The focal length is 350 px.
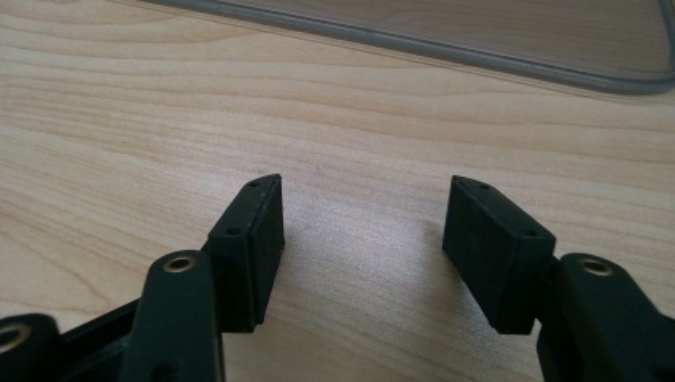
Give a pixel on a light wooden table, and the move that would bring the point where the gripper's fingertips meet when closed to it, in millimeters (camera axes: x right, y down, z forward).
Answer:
[120,134], offset (-92, -28, 20)

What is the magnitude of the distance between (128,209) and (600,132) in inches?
7.03

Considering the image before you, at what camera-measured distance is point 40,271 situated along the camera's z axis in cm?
10.7

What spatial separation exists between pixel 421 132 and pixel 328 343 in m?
0.08

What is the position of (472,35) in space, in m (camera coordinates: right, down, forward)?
(0.063, -0.073, 0.161)

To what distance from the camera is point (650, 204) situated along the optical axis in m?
0.12

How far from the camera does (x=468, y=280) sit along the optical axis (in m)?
0.08

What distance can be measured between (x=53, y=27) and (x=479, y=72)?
7.80 inches

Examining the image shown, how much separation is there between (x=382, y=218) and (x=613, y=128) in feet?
0.34

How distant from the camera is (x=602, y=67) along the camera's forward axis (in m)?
0.15

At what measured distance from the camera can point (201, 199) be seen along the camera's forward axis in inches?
4.70

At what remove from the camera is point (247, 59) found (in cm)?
15.3

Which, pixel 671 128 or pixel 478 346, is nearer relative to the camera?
pixel 478 346

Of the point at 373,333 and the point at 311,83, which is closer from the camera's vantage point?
the point at 373,333

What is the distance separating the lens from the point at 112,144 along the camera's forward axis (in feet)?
0.43

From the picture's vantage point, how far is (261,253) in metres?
0.07

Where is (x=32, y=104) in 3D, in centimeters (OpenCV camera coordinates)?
(-12.3, -3.5, 13.9)

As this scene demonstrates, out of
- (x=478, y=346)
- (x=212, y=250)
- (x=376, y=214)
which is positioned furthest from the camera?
(x=376, y=214)
